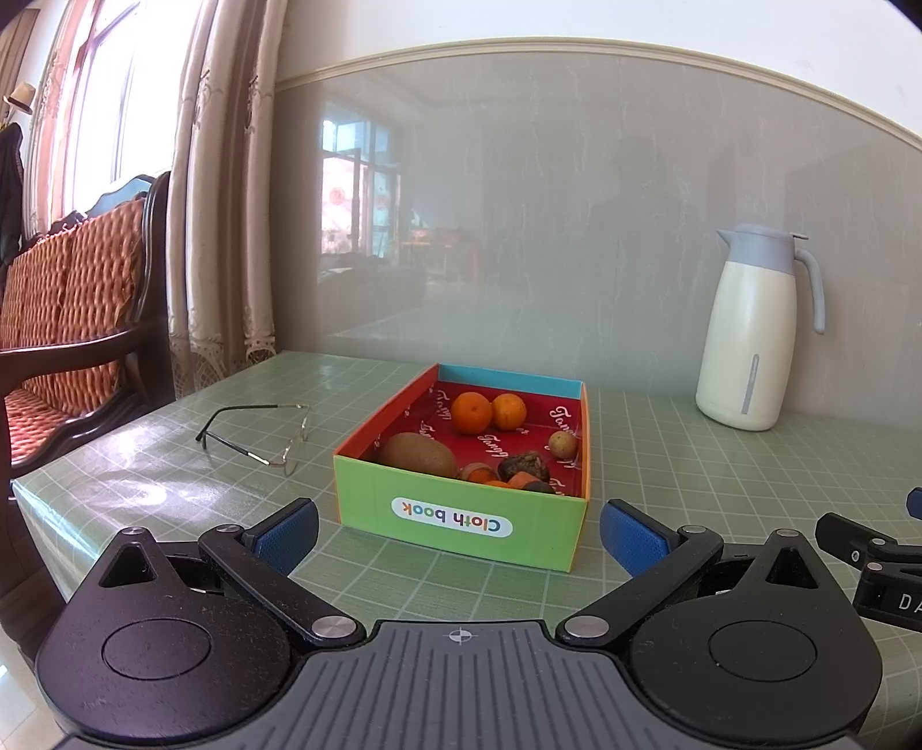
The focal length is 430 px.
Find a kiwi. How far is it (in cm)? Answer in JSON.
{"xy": [418, 455], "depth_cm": 32.1}
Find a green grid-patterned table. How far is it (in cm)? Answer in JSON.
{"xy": [692, 497], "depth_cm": 34.5}
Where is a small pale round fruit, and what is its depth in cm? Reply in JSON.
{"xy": [562, 445], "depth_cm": 40.3}
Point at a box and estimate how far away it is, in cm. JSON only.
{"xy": [461, 520], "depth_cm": 26.4}
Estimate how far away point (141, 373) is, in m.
0.69
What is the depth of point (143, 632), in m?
0.05
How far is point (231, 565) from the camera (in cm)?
7.4
